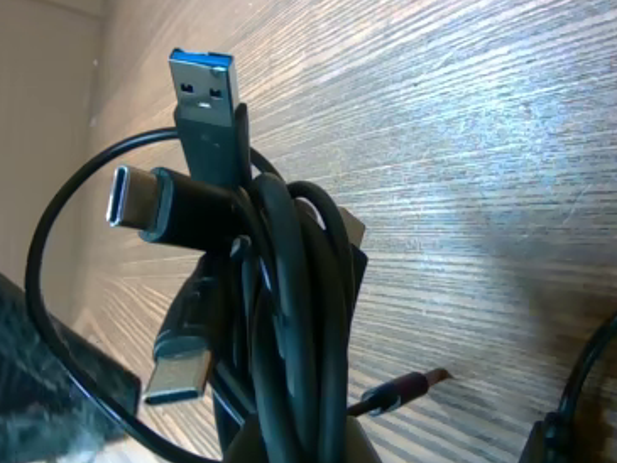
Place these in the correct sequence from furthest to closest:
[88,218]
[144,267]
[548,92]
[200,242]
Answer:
[88,218] > [144,267] > [548,92] > [200,242]

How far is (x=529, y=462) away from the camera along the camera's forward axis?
0.453 feet

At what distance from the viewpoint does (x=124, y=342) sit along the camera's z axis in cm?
52.7

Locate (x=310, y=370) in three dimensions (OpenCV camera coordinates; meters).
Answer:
(0.000, 0.021, 0.083)

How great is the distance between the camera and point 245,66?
0.34 metres

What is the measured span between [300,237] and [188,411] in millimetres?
301

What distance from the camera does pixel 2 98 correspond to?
775 mm

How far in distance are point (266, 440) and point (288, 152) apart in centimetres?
21.0

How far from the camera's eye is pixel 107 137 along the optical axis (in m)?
0.70

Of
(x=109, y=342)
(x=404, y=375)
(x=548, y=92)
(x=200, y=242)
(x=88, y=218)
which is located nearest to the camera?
(x=200, y=242)

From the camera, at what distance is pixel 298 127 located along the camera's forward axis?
27.1 cm

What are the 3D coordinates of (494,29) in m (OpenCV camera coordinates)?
(0.058, -0.063, 0.170)

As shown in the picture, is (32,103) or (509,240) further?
(32,103)

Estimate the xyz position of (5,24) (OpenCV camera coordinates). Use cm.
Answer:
(-43.0, -29.5, 77.8)

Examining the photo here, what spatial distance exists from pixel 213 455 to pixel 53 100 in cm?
67.0

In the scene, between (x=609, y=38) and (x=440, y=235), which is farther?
(x=440, y=235)

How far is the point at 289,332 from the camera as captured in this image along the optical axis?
8.5 centimetres

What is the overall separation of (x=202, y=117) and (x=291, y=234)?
4.0cm

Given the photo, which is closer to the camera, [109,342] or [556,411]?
[556,411]

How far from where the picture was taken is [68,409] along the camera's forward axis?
13.2 centimetres

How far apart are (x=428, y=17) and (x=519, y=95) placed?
56 millimetres

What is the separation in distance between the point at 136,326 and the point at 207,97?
421mm

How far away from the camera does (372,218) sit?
0.21 metres
